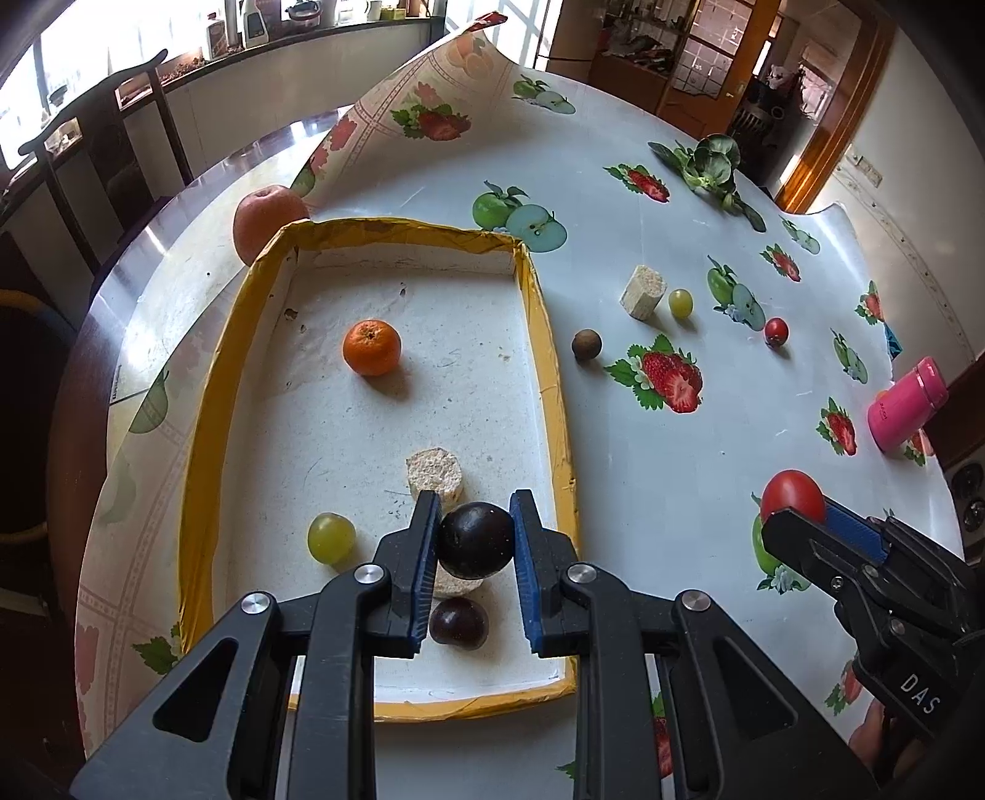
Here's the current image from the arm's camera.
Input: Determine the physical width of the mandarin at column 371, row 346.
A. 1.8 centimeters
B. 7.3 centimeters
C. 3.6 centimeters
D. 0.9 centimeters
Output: C
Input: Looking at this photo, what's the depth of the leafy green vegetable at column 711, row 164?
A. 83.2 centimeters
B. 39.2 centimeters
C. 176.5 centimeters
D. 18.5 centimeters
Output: B
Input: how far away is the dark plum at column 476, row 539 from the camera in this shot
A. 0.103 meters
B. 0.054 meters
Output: A
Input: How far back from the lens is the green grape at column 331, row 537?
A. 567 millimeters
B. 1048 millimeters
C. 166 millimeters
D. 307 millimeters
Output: C
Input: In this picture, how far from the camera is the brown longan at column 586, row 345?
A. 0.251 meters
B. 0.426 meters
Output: A
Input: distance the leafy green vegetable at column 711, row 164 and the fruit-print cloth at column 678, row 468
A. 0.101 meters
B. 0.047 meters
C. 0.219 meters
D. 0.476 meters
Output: D
